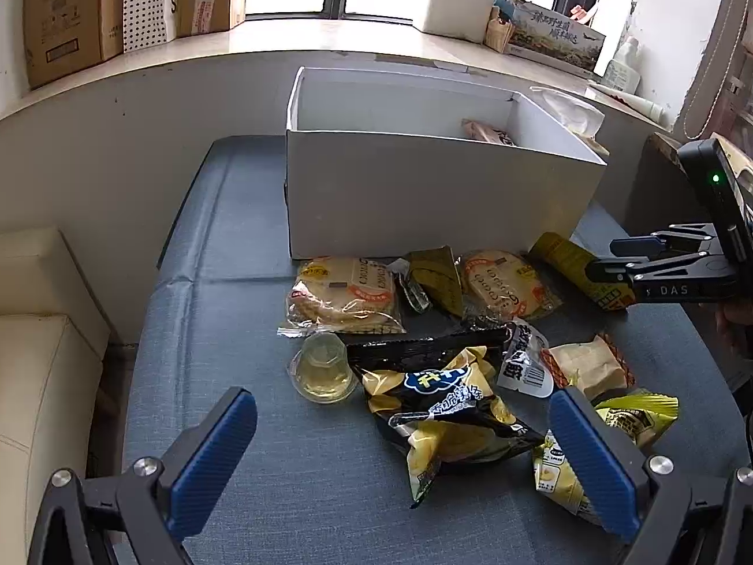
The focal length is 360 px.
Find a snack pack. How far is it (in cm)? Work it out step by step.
Position in the image: (336, 294)
Endpoints: (287, 297), (395, 293)
Size in pixels = sqrt((395 - 287)^2 + (297 - 293)^2) = 108 px
Physical size ≈ 7.8 cm
Depth = focal length * physical size / size in pixels = 360 * 7.8 / 108 = 26.0 cm
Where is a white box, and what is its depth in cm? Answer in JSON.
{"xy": [384, 172], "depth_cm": 25.4}
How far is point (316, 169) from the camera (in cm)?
24.0
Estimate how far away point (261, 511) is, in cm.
16.3
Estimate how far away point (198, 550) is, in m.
0.135
